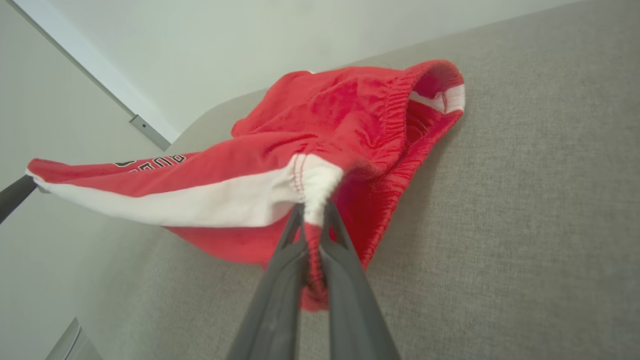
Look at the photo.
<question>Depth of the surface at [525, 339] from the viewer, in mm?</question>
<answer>It's 104 millimeters away.</answer>
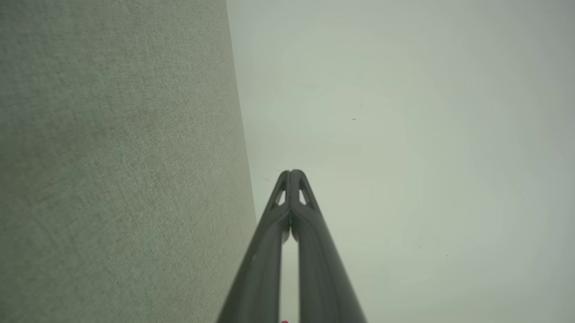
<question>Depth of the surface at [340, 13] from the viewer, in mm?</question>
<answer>It's 398 millimeters away.</answer>
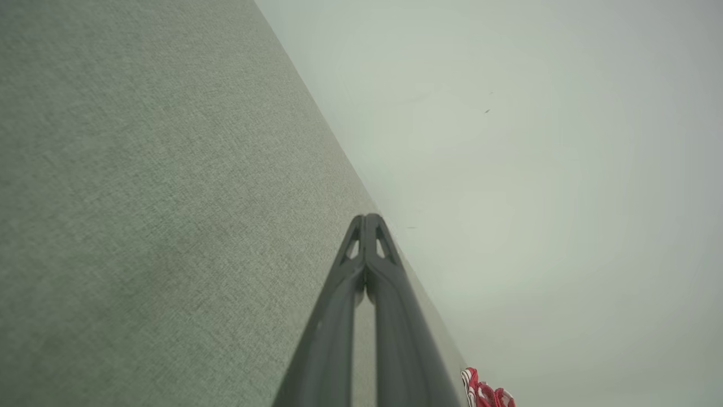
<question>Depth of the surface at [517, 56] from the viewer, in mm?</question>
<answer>It's 506 millimeters away.</answer>
